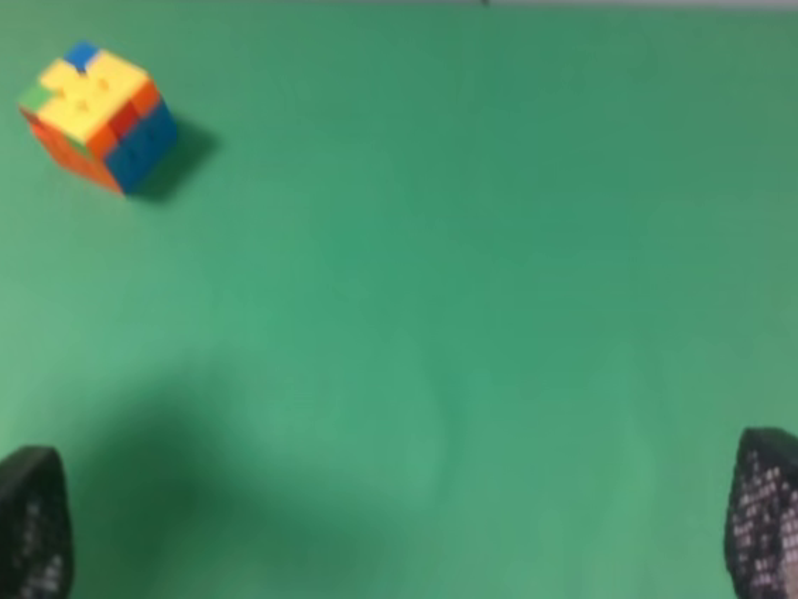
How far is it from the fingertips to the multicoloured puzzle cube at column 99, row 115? Around 38.6 cm, I'd say.
